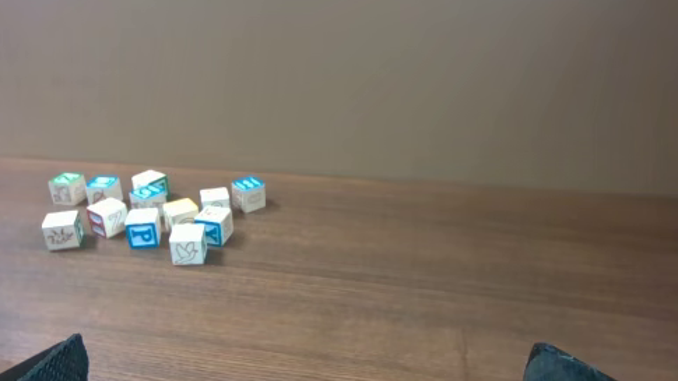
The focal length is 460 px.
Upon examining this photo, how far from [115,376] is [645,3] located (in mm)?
627

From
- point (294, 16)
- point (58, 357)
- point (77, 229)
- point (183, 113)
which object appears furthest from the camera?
point (183, 113)

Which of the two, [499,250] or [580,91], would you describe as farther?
[580,91]

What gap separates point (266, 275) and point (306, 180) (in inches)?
8.54

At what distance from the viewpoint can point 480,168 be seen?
0.611 metres

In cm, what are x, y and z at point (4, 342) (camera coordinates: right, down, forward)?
(-25.5, 11.7, 32.4)

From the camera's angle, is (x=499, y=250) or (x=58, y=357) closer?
(x=58, y=357)

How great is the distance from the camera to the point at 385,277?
0.426 meters

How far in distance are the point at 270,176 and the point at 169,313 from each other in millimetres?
290

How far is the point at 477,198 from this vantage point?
0.583m

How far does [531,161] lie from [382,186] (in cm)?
19.3

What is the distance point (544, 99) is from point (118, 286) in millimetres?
518

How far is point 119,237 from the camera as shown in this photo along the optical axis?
0.467 metres

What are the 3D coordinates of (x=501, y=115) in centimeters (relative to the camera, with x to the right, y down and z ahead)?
(20.0, -9.3, 57.9)

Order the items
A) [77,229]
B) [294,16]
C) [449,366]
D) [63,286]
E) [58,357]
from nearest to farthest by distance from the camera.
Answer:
1. [58,357]
2. [449,366]
3. [63,286]
4. [77,229]
5. [294,16]

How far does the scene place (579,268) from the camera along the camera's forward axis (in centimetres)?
45.0

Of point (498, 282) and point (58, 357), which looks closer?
point (58, 357)

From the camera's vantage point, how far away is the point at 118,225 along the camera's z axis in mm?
467

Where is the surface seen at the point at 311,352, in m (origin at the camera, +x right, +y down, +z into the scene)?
(-0.021, 0.121, 0.336)

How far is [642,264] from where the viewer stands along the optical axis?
46.2 centimetres

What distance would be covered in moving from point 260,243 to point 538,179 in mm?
377

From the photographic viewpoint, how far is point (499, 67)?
21.86 inches

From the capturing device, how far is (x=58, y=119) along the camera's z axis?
0.626 m
